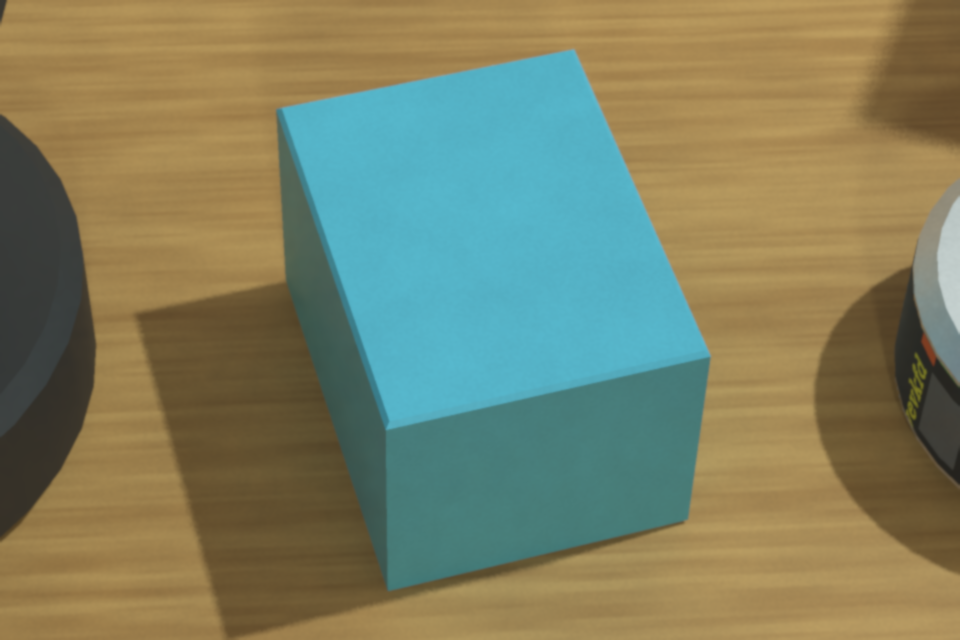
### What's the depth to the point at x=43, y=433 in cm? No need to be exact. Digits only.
51

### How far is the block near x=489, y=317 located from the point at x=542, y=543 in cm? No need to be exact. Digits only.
5

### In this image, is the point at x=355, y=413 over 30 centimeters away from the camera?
yep

